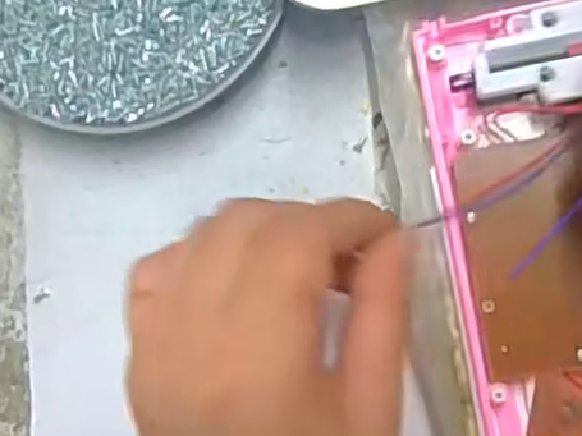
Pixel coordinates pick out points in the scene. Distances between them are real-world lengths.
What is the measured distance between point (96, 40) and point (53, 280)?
9.4cm

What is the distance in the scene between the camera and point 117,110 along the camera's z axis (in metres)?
0.315

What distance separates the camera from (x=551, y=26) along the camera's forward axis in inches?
10.17

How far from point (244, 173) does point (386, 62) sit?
0.236 ft

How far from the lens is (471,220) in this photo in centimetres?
27.6

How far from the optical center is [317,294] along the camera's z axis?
0.754 feet

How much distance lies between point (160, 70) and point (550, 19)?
136mm

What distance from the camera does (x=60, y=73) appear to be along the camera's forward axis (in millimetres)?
315

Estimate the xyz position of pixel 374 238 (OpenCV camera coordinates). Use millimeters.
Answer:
(24, 6, 255)

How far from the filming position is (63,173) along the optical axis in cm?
33.9

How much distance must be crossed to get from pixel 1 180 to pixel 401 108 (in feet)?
0.535

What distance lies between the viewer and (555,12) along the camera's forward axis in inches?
10.15

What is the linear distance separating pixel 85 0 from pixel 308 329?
160 millimetres

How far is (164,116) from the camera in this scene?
0.313 m

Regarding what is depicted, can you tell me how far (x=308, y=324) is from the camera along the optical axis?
0.227m

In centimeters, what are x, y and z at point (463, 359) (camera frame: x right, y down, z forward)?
(5.4, 4.5, 27.3)

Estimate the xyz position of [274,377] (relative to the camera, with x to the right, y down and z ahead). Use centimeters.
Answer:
(-0.4, 4.0, 21.9)
